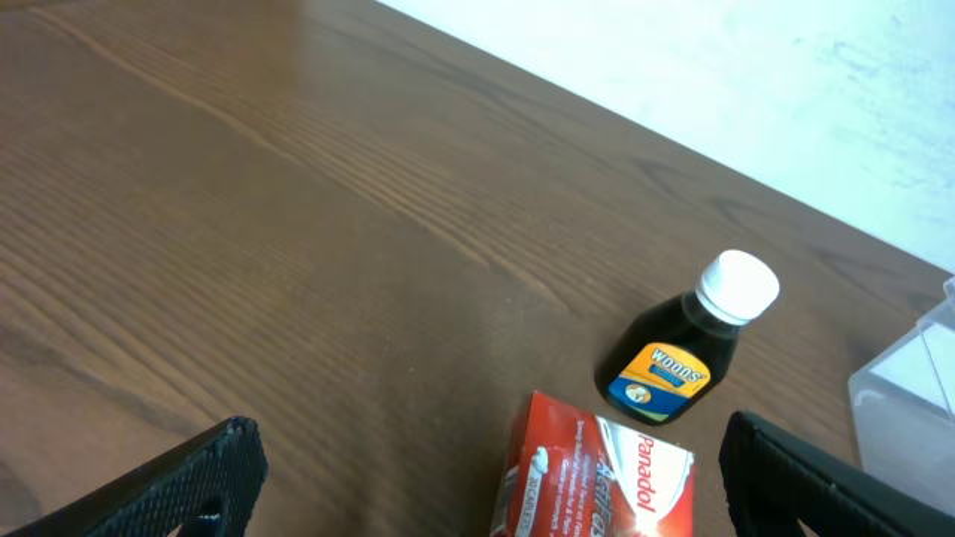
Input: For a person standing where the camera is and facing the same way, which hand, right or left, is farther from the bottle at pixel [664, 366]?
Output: left
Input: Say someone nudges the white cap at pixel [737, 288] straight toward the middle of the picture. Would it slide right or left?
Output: left
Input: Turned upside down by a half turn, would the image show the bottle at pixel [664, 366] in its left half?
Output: yes
